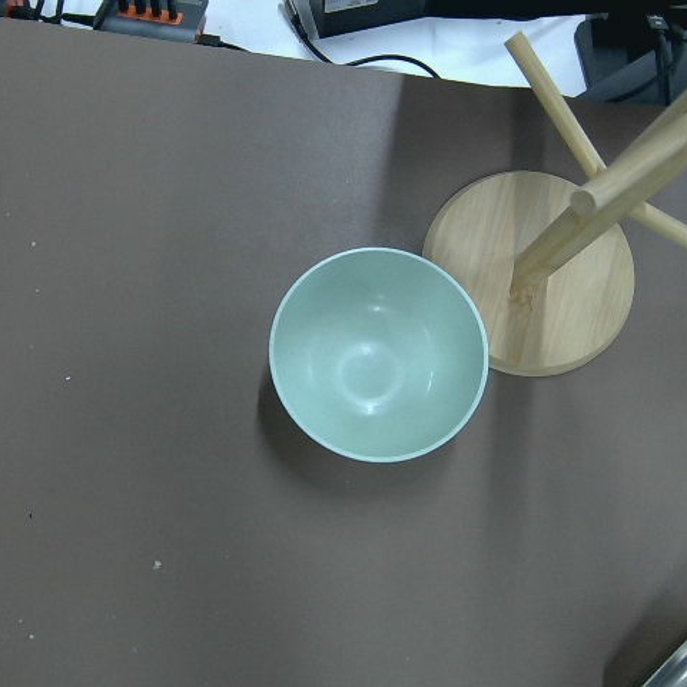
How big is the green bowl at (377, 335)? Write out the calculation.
True span ~ 13.4 cm
Edge pixels: (269, 354), (487, 354)
Span in the image = 487 - 269 = 218 px
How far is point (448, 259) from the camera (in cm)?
46.9
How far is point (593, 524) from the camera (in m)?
0.442
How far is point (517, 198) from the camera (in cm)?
48.0
